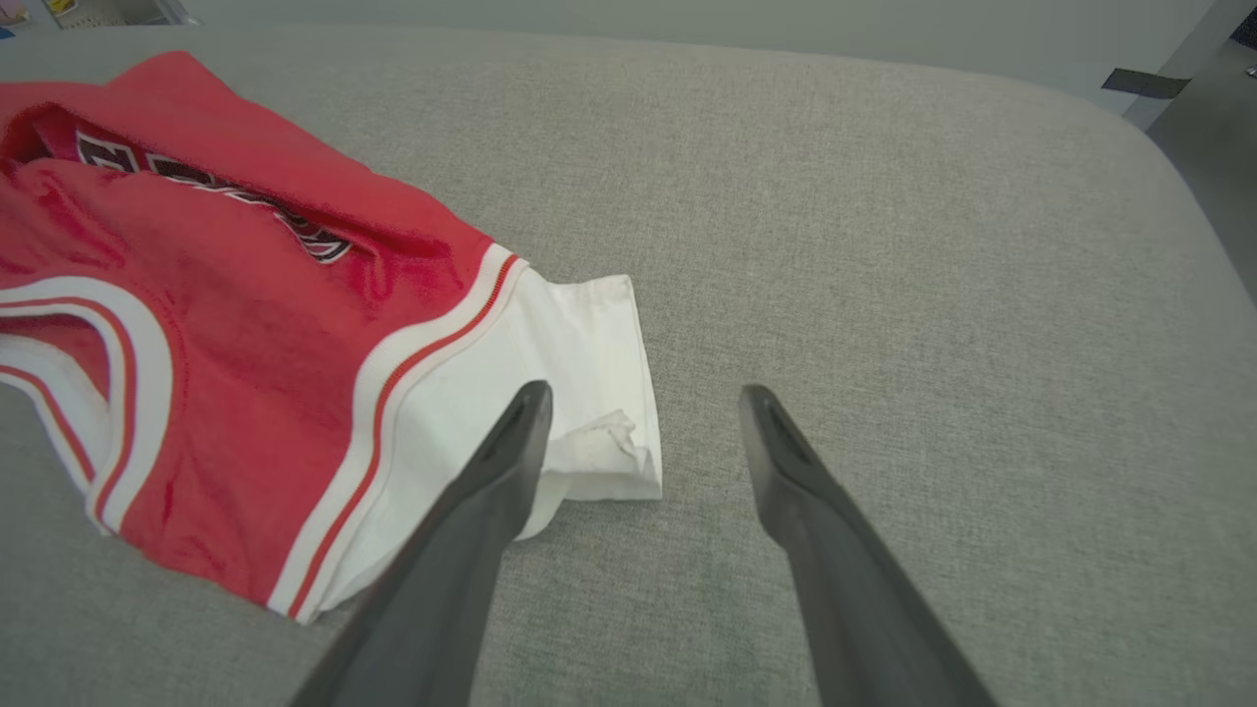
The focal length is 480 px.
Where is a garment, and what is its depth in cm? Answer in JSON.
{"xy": [277, 335], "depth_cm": 17.2}
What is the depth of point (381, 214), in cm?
19.5
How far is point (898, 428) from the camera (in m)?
0.18
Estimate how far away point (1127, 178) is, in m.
0.25
